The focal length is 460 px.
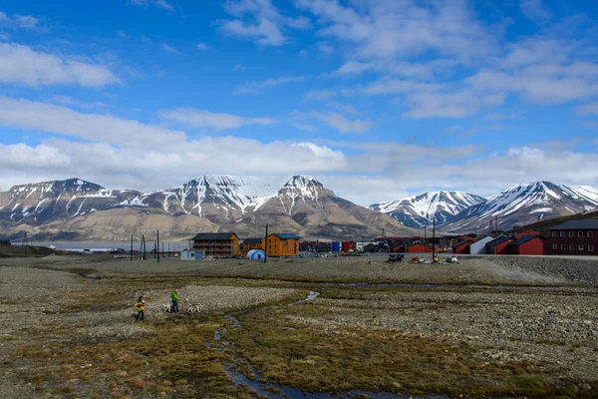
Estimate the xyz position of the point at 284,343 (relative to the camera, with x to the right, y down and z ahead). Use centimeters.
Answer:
(-80, 800, 2578)

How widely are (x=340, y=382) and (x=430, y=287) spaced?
39.3 m

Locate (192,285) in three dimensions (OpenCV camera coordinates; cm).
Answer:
(-1359, 1104, 5944)

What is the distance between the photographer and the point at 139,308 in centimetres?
3297

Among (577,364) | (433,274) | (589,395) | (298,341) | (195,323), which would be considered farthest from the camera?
(433,274)

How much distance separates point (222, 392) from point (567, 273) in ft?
198

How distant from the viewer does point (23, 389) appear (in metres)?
17.9

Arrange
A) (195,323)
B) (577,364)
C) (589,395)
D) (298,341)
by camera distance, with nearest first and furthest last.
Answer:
(589,395)
(577,364)
(298,341)
(195,323)

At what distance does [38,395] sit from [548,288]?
51653 mm

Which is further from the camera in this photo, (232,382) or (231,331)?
(231,331)

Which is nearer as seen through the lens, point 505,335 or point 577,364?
point 577,364

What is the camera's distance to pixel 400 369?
20.7 meters

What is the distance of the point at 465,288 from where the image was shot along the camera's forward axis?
54.0 m

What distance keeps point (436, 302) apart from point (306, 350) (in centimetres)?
2145

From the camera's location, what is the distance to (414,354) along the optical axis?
2283 centimetres

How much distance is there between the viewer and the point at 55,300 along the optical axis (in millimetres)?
44750

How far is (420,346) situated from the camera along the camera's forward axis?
79.8ft

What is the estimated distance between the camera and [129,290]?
54.8 metres

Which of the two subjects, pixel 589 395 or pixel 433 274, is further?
pixel 433 274

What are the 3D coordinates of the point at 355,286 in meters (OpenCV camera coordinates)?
(7.08, 10.96, 58.34)

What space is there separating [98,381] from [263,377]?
6801mm

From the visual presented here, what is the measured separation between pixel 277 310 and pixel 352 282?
27.7 m

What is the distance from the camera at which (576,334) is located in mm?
26422
